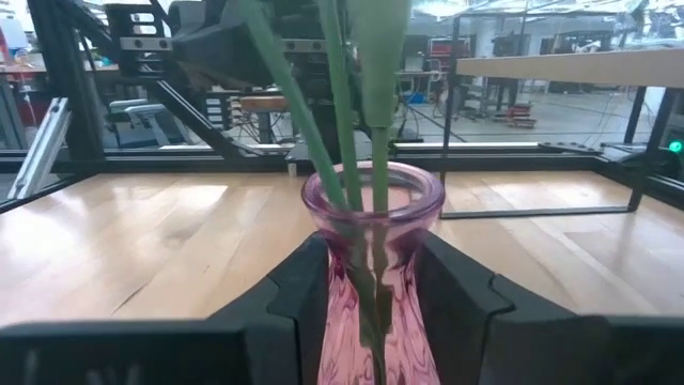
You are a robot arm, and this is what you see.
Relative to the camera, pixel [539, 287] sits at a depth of 187 millimeters.
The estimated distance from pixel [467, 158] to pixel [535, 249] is 198 millimeters.
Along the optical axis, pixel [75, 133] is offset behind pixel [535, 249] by 253 millimeters.
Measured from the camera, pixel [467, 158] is 401 millimeters away.
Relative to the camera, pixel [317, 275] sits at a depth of 77 millimeters.
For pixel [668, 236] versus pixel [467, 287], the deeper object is pixel [668, 236].
